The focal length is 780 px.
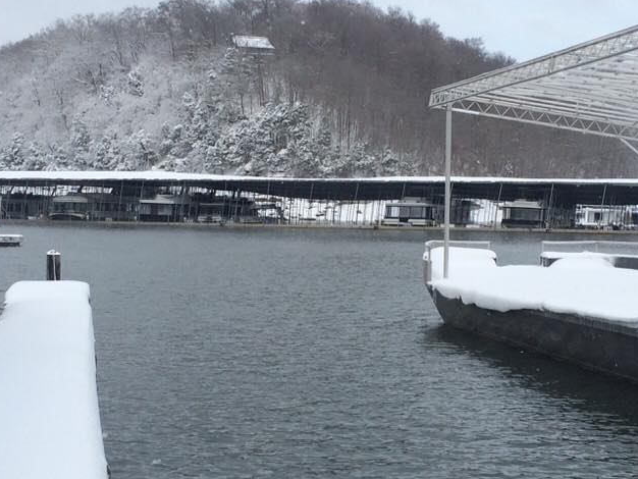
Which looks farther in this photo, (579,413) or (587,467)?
(579,413)

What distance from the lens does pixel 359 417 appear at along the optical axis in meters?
13.8

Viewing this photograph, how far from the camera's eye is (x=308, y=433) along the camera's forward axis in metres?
12.8

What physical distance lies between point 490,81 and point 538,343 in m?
7.08

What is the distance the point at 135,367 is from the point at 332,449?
7220mm

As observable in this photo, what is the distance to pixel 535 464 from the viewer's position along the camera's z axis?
1140 centimetres

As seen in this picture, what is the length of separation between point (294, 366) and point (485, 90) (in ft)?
29.9

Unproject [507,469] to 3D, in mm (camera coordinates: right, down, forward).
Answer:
(2702, 3304, 11137)

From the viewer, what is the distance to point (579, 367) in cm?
1780

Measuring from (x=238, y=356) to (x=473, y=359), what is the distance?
5748 mm

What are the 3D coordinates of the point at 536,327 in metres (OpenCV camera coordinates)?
(5.35, 2.17, 19.07)

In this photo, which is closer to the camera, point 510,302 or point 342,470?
point 342,470

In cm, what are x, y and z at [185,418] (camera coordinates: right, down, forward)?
(-229, 308, 1355)

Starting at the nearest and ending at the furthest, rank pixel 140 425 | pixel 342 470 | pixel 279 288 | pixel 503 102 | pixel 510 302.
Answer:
pixel 342 470 → pixel 140 425 → pixel 510 302 → pixel 503 102 → pixel 279 288

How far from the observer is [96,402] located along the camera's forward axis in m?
9.19

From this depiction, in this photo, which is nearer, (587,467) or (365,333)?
(587,467)

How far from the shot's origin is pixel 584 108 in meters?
24.2

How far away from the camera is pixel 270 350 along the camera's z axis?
20.0 metres

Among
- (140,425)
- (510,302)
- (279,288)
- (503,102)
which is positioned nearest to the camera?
(140,425)

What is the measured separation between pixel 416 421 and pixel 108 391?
6024mm

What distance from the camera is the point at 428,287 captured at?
2473cm

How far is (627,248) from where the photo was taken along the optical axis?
3268cm

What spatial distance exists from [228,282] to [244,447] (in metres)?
24.6
